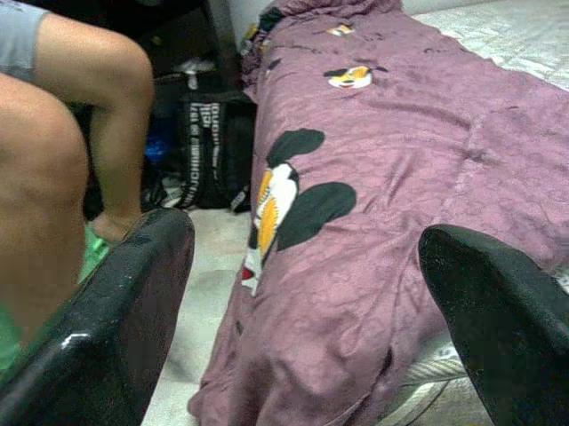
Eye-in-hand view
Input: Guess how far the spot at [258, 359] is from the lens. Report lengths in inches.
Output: 10.5 inches.
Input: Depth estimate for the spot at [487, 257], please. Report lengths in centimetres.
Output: 7.1 centimetres.
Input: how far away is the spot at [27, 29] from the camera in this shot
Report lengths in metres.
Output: 0.610 metres.
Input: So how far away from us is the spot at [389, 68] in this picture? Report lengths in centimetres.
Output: 73.9 centimetres.
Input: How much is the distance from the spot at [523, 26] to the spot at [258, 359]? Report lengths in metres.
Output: 1.149 metres.
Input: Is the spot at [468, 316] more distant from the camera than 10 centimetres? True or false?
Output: False.
